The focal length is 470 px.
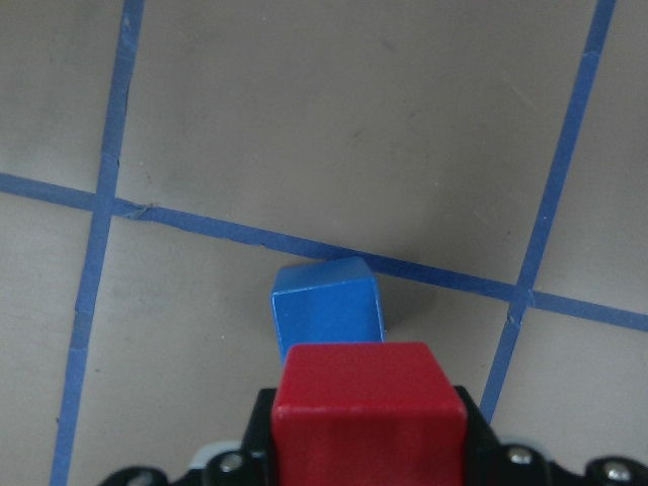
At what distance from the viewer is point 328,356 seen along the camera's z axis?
0.158 metres

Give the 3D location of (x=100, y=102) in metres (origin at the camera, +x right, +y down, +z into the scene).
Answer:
(-0.119, -0.071, 0.242)

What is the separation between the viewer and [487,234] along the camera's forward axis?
261mm

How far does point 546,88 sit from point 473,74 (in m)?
0.040

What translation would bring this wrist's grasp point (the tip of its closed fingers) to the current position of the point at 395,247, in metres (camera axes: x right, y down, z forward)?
(0.025, -0.056, 0.100)

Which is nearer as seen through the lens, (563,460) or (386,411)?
(386,411)

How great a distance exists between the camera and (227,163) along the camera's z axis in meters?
0.249

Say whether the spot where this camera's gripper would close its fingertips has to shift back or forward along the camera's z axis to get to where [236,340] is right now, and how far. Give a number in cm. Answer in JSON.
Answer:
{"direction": "forward", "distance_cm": 10.5}

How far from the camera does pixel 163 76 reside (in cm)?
24.1

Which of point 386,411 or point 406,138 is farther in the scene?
point 406,138

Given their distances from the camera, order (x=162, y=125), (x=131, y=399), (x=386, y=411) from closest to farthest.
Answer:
(x=386, y=411)
(x=162, y=125)
(x=131, y=399)

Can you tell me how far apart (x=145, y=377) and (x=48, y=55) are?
17.9 centimetres

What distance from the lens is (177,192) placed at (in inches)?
9.86

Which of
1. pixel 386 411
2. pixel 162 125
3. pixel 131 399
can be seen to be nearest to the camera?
pixel 386 411

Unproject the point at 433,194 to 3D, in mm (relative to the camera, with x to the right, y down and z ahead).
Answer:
(57, -25, 256)

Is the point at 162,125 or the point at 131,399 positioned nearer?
the point at 162,125

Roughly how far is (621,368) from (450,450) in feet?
0.674

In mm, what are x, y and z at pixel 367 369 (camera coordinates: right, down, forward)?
(12, 41, 148)

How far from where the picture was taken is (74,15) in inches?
9.24

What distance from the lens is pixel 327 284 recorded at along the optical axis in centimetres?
21.4

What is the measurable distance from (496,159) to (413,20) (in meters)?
0.085

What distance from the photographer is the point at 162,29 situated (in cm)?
23.8

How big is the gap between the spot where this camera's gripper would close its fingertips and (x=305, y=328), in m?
0.061

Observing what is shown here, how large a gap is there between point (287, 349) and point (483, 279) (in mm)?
121

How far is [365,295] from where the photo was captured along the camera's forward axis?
212mm

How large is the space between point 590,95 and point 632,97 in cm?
2.3

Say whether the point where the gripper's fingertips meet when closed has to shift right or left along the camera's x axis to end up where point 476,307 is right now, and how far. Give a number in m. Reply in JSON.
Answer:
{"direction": "right", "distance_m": 0.073}
